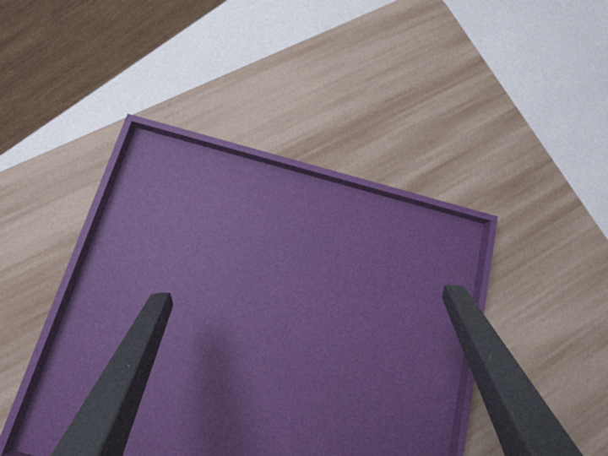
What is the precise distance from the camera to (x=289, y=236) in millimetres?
206

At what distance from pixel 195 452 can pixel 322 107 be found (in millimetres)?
180

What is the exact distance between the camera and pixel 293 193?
0.21m

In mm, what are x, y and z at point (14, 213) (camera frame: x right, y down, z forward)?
(-139, -7, 198)

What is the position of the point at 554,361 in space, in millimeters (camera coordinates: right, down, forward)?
(127, 67, 209)

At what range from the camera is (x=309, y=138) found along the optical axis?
8.74 inches

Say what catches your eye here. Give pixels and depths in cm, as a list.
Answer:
- tray [261, 306]: 19.7 cm

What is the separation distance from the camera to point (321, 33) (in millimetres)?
237

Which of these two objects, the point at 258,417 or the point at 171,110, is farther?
the point at 171,110

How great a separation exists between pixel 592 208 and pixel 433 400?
14.2 centimetres

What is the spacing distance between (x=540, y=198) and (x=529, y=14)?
0.397ft

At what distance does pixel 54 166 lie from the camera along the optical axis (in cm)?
20.5

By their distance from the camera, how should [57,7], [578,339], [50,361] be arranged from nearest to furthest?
1. [50,361]
2. [578,339]
3. [57,7]

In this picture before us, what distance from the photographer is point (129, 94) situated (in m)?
0.22

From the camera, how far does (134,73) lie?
0.730ft

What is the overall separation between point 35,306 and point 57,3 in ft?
3.97

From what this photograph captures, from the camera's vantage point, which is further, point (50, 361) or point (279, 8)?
point (279, 8)

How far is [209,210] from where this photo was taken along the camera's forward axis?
0.672 ft
